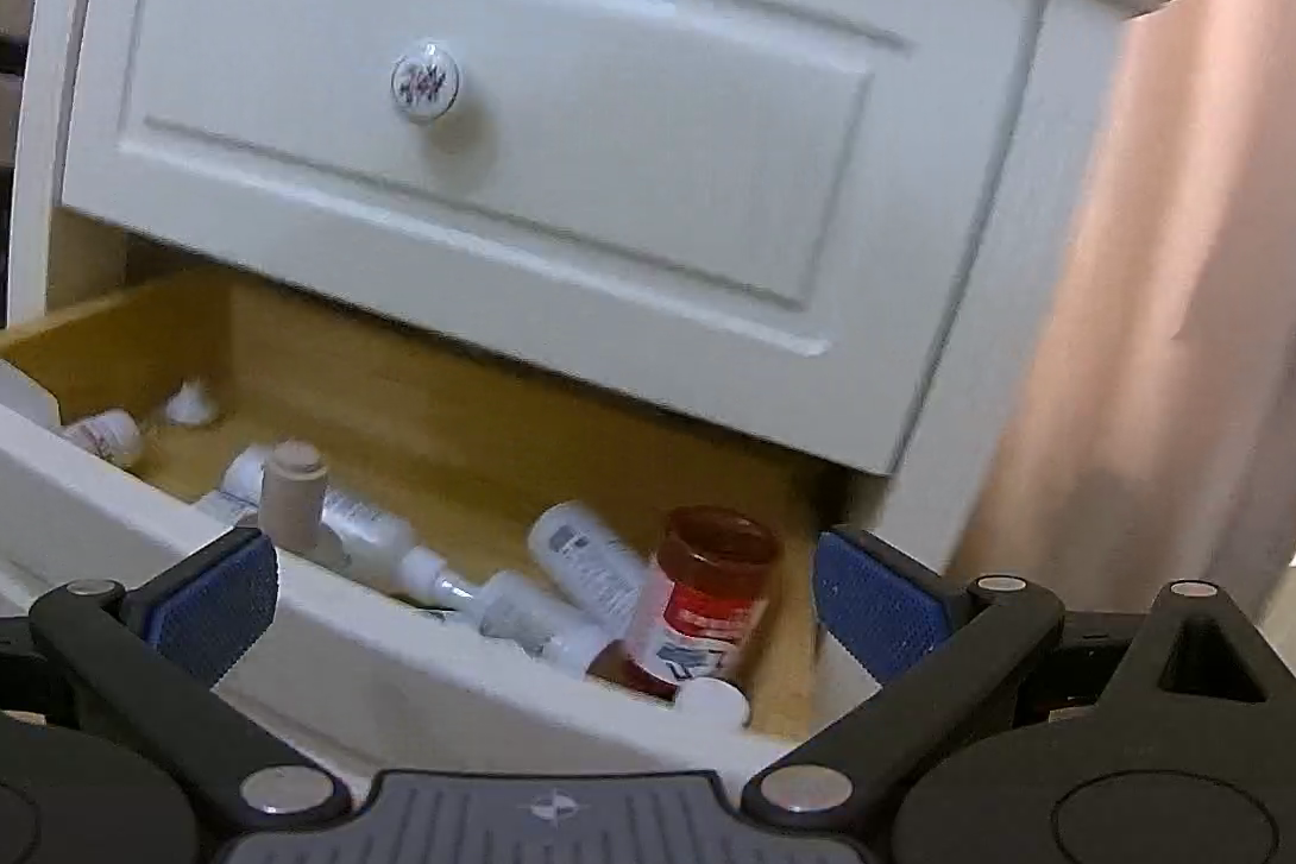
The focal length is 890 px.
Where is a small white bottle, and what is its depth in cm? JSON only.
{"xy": [598, 571], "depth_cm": 34.0}
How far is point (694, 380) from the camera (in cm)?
32.2
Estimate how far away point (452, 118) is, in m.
0.326
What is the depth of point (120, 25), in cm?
35.9
